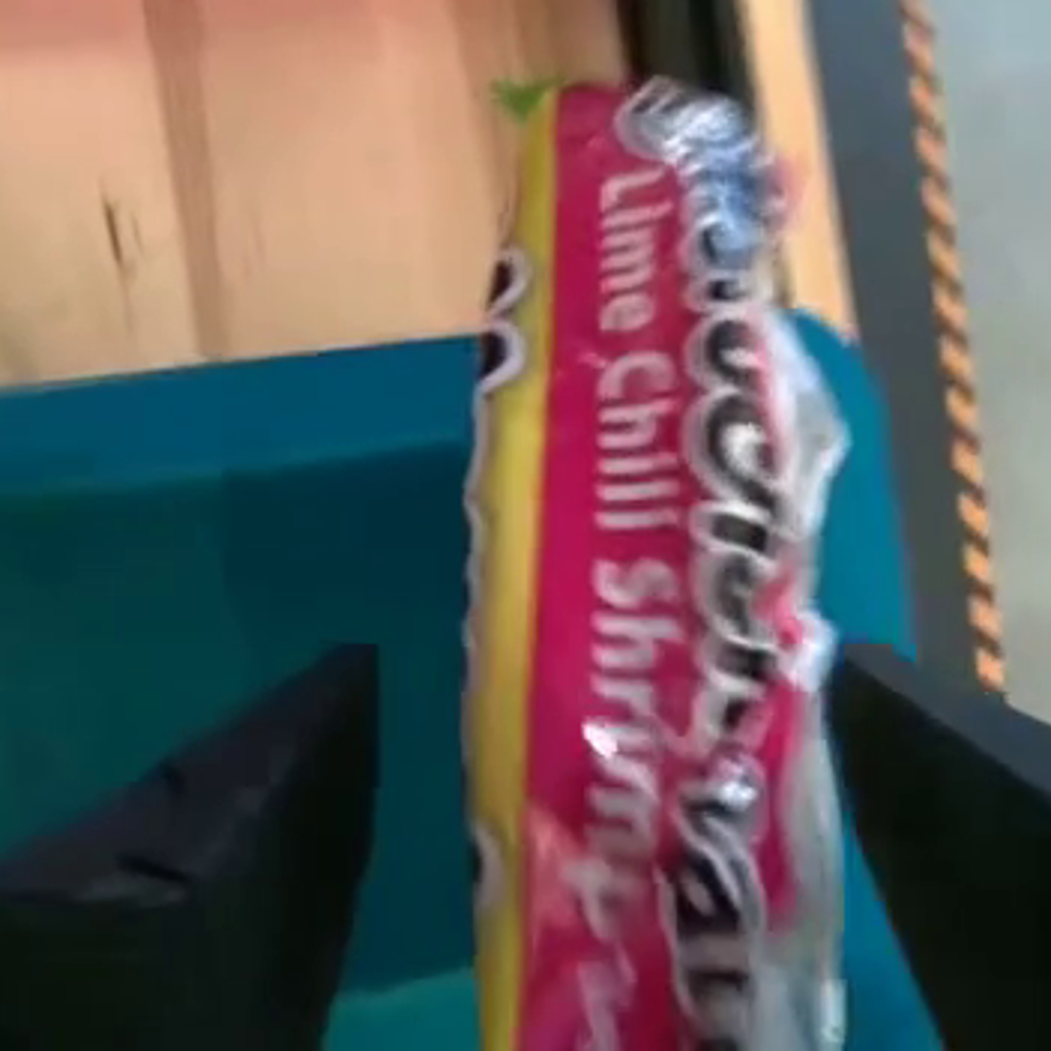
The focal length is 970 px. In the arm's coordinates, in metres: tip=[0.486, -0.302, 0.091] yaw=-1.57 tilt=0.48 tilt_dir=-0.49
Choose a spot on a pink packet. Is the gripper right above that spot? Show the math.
Pink packet: at (645, 576)
Where the gripper would land: (622, 677)
Error right in the image: about -0.005 m (measured parallel to the ground, though from here the point appears right of the landing spot)
Error up in the image: about 0.012 m
Image right, in the arm's axes = (cos(yaw), sin(yaw)) = (cos(-1.57), sin(-1.57)) = (0.001, -1.000)
Image up, in the arm's axes = (-sin(yaw), cos(yaw)) = (1.000, 0.001)
Move = error right * image right + error up * image up = -0.005 * (0.001, -1.000) + 0.012 * (1.000, 0.001) = (0.012, 0.005) m
Target = tip + move = (0.486, -0.302) + (0.012, 0.005) = (0.498, -0.297) m
Distance to move = sqrt(0.012^2 + 0.005^2) = 0.013 m
Lined up (within 0.02 m)? 0.013 < 0.02, so yes
